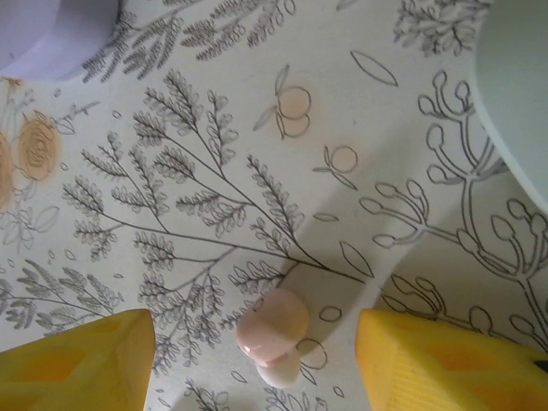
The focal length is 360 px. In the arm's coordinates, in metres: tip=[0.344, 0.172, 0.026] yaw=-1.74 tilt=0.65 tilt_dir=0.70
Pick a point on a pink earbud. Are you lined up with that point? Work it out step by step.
Pink earbud: at (274, 332)
Spot straight below the gripper: (261, 323)
Gap right in the image ≈ 0.003 m
Gap up in the image ≈ -0.001 m
Image right, in the arm's axes = (cos(yaw), sin(yaw)) = (cos(-1.74), sin(-1.74)) = (-0.168, -0.986)
Image up, in the arm's axes = (-sin(yaw), cos(yaw)) = (0.986, -0.168)
Move = gap right · image right + gap up · image up = 0.003 · (-0.168, -0.986) + (-0.001) · (0.986, -0.168) = (-0.001, -0.003) m
New position = tip + move = (0.344, 0.172) + (-0.001, -0.003) = (0.343, 0.169) m
Distance to move = √((-0.001)² + (-0.003)²) = 0.003 m
Lined up (within 0.02 m)? 0.003 < 0.02, so yes
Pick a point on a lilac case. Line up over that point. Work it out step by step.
Lilac case: at (37, 11)
Spot straight below the gripper: (261, 323)
Gap right in the image ≈ -0.064 m
Gap up in the image ≈ 0.090 m
Image right, in the arm's axes = (cos(yaw), sin(yaw)) = (cos(-1.74), sin(-1.74)) = (-0.168, -0.986)
Image up, in the arm's axes = (-sin(yaw), cos(yaw)) = (0.986, -0.168)
Move = gap right · image right + gap up · image up = -0.064 · (-0.168, -0.986) + 0.090 · (0.986, -0.168) = (0.099, 0.048) m
New position = tip + move = (0.344, 0.172) + (0.099, 0.048) = (0.443, 0.220) m
Distance to move = √(0.099² + 0.048²) = 0.110 m
Lined up before the move (within 0.02 m)? 0.110 ≥ 0.02, so no
